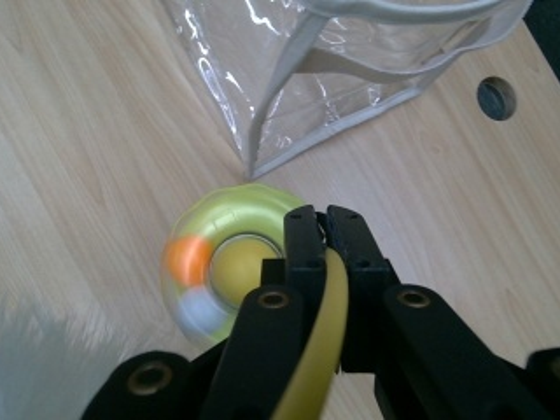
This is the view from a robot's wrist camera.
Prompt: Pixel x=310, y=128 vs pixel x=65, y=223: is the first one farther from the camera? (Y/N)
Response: Y

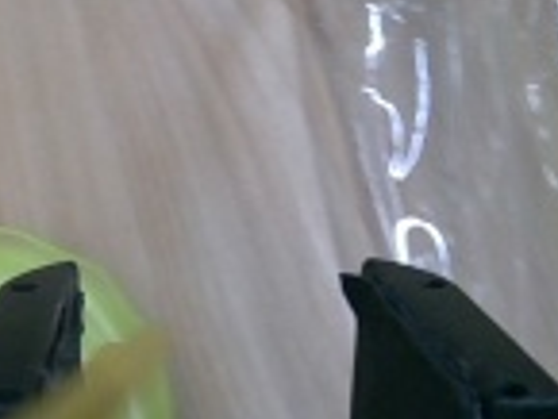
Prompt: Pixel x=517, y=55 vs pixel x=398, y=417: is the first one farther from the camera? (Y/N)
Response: Y

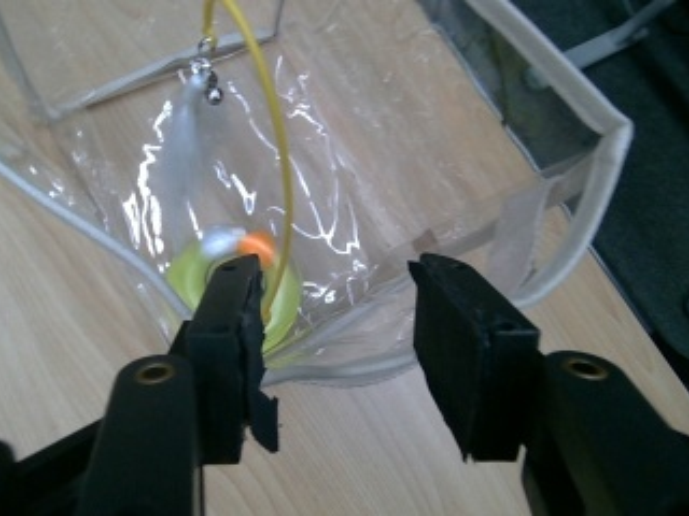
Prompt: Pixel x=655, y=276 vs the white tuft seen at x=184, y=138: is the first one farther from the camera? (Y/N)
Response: Y

